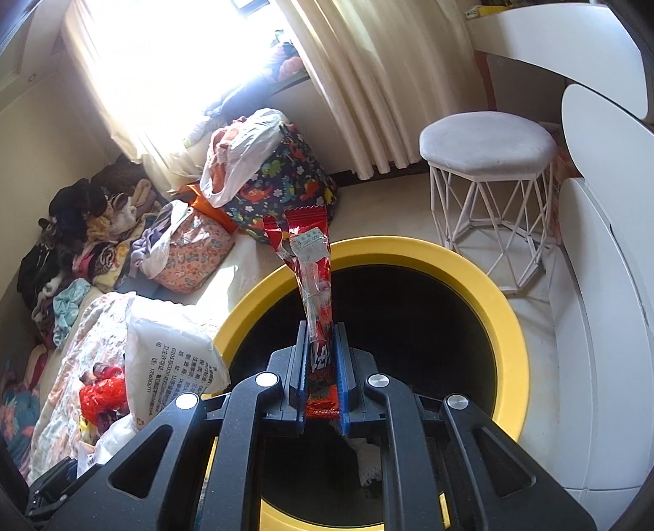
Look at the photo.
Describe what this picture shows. A black gripper holds a red wrapper over a round bin with a yellow rim, in a sunlit room with a stool, curtains and piles of clothes and bags.
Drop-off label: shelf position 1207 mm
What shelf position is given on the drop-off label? 1207 mm
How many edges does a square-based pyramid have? Eight edges
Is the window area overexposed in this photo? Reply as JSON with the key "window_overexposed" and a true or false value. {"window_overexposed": true}
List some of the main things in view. Gripper, wrapper, bin, stool, curtains, clothes, bags
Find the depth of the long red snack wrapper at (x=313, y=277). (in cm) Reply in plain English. The estimated depth of the long red snack wrapper at (x=313, y=277) from the camera is 11.5 cm.
